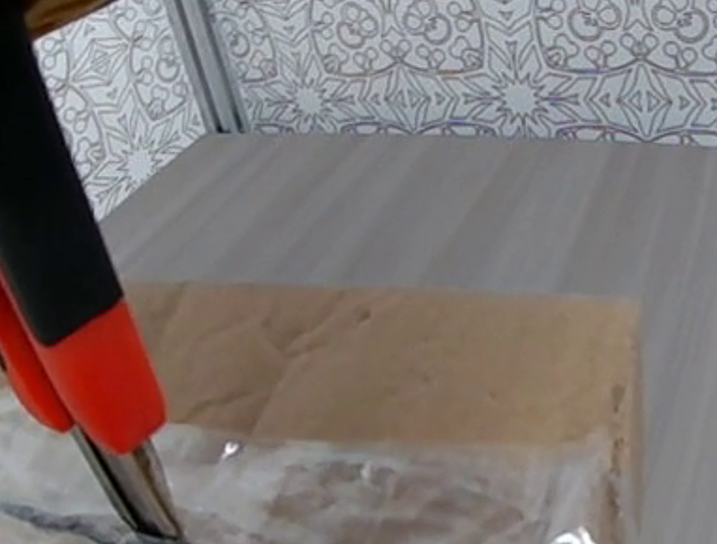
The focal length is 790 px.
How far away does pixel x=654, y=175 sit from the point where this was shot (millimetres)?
roughly 490 mm
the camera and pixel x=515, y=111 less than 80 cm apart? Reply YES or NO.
YES
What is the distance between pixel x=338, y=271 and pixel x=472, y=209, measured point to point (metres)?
roughly 0.097 m
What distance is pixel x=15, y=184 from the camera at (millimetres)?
roughly 86 mm
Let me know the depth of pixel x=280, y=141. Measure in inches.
roughly 26.4 in
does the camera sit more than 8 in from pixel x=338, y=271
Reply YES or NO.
YES
